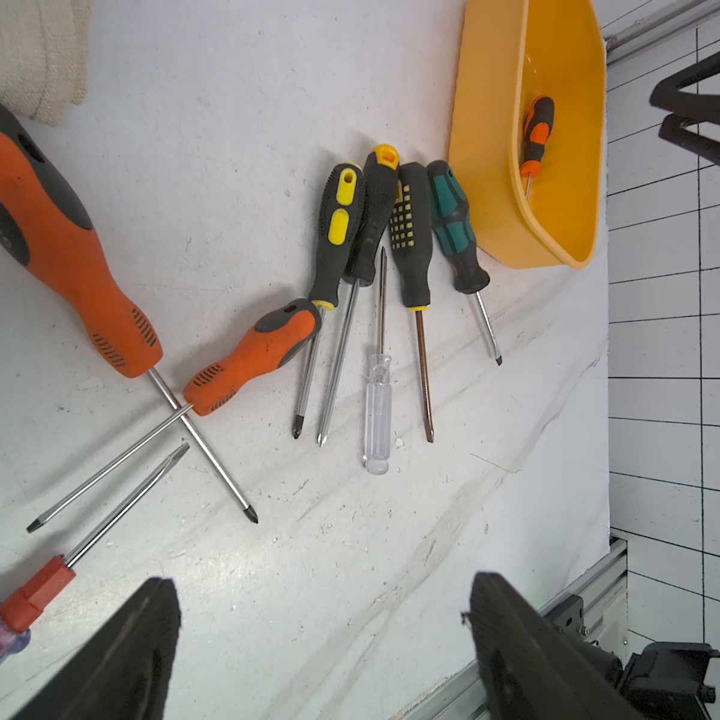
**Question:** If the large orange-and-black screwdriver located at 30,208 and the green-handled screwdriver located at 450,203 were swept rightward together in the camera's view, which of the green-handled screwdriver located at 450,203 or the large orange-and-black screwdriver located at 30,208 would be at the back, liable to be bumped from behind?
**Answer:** The large orange-and-black screwdriver.

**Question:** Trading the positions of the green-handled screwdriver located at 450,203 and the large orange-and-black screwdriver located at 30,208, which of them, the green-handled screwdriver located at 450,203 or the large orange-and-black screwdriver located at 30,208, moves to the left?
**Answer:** The green-handled screwdriver.

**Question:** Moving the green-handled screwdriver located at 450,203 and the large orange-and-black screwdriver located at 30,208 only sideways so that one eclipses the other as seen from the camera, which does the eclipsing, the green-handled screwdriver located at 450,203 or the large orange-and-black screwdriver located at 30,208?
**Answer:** The large orange-and-black screwdriver.

